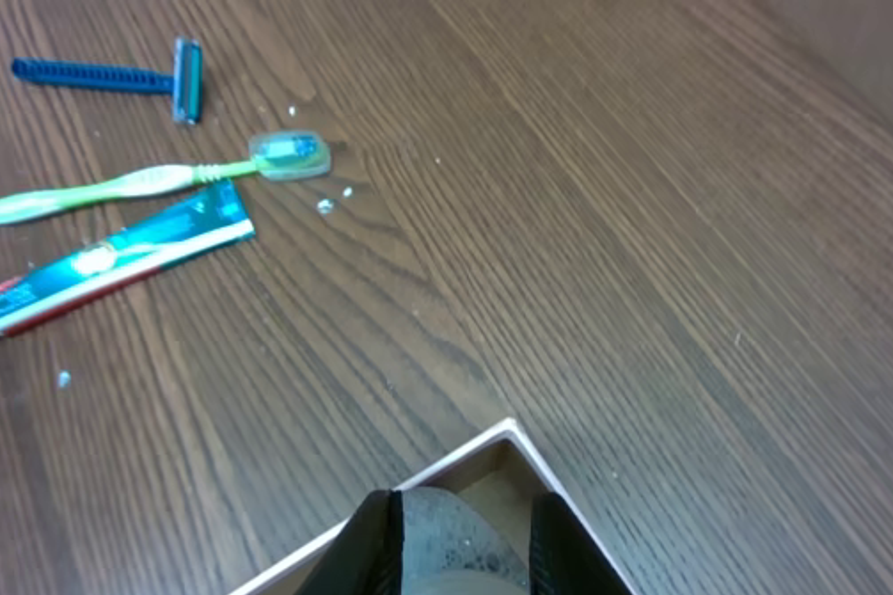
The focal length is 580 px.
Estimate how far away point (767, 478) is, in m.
0.25
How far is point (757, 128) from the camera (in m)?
0.31
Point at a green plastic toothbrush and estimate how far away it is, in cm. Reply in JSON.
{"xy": [288, 151], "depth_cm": 28.8}
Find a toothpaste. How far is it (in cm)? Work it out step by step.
Pixel: (203, 222)
Opposite edges: (80, 251), (99, 295)
Apparent span = √((99 − 80)² + (295 − 251)²) = 48 px
Real span ≈ 2.2 cm
Distance = focal length × real span / apparent span = 580 × 2.2 / 48 = 26.6 cm
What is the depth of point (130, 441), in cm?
26.0
